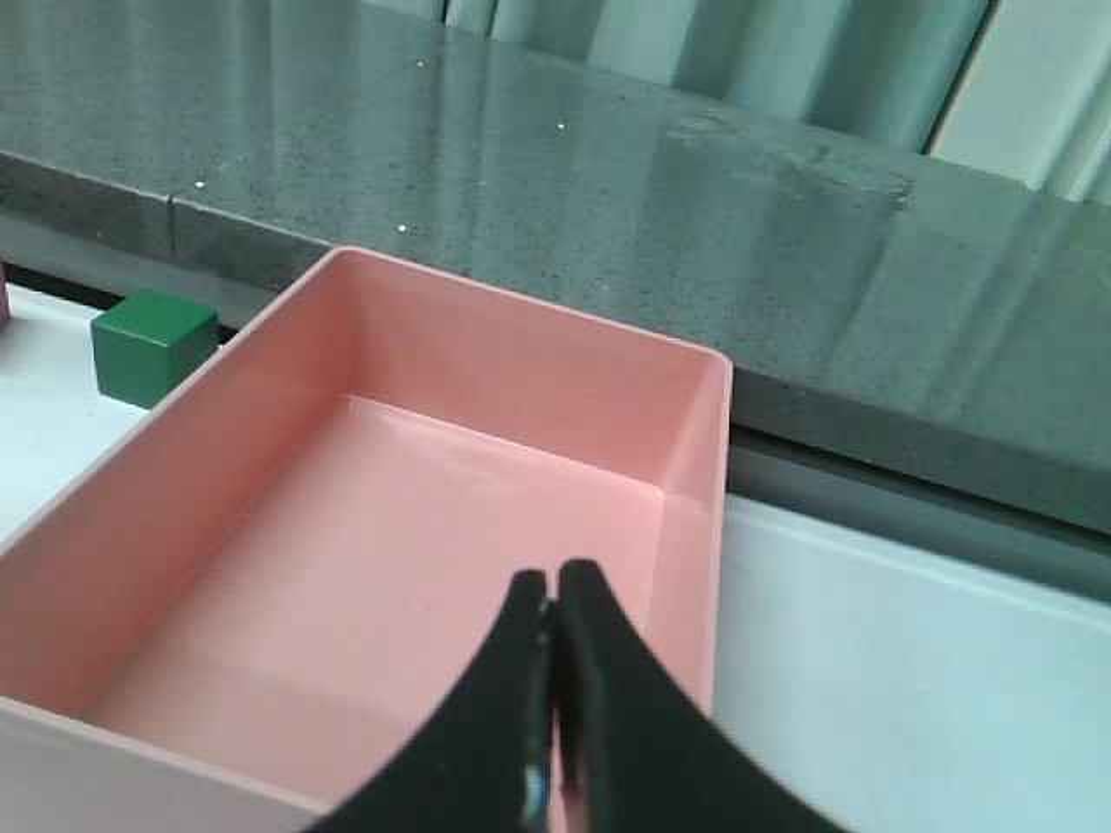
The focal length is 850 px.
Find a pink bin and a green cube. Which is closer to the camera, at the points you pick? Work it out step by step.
Pink bin: pixel (261, 590), depth ≈ 40.8 cm
Green cube: pixel (151, 339), depth ≈ 47.6 cm
Depths: 40.8 < 47.6
Answer: pink bin
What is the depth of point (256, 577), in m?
0.41
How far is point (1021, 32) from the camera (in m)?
0.92
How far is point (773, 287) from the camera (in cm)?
60.6
